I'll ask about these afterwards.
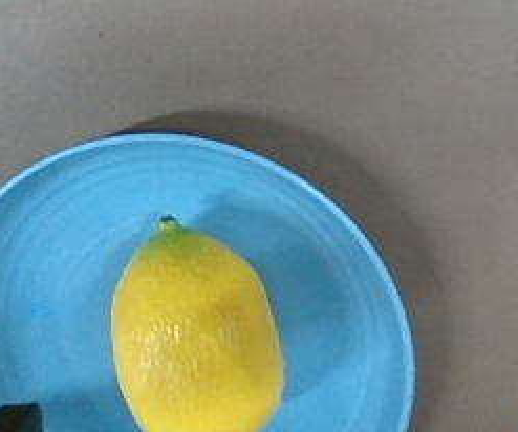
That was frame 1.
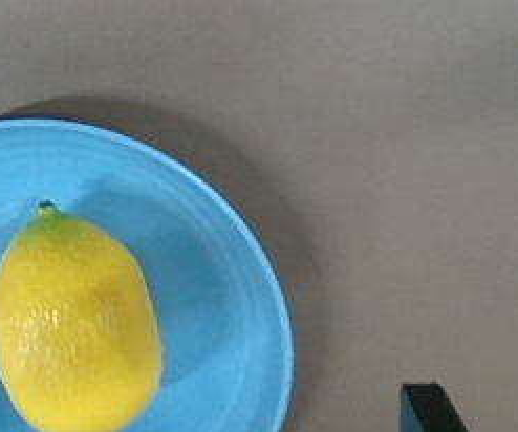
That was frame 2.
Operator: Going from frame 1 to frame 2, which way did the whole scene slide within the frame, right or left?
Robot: Left
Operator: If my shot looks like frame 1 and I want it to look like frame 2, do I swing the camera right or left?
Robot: Right
